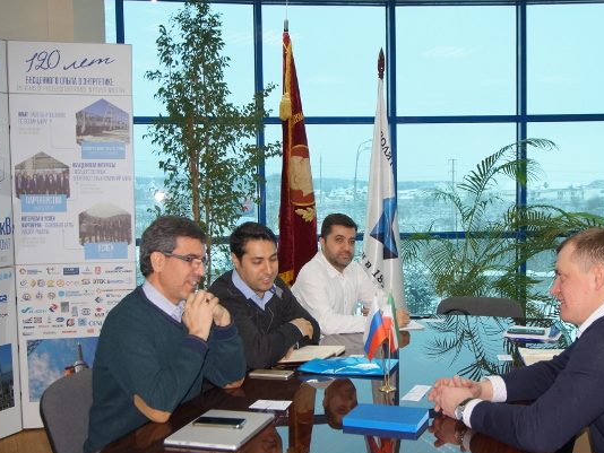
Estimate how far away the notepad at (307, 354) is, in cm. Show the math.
Edges: (279, 360), (345, 347)
Real size: about 28.3 cm
Size in pixels = sqrt((345 - 279)^2 + (360 - 347)^2) = 67 px
Focal length: about 720 px
Depth = focal length * real size / size in pixels = 720 * 28.3 / 67 = 304.1 cm
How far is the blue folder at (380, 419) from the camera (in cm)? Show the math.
Edges: (342, 418), (428, 425)
Real size: about 24.3 cm
Size in pixels = sqrt((428 - 342)^2 + (425 - 418)^2) = 86 px
Depth = focal length * real size / size in pixels = 720 * 24.3 / 86 = 203.4 cm
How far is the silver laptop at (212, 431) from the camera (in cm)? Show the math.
Edges: (163, 444), (274, 414)
Real size: about 31.1 cm
Size in pixels = sqrt((274 - 163)^2 + (444 - 414)^2) = 115 px
Depth = focal length * real size / size in pixels = 720 * 31.1 / 115 = 194.7 cm
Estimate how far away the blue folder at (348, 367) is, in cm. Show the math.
Edges: (300, 366), (396, 366)
Real size: about 36.9 cm
Size in pixels = 396 - 300 = 96 px
Depth = focal length * real size / size in pixels = 720 * 36.9 / 96 = 276.8 cm
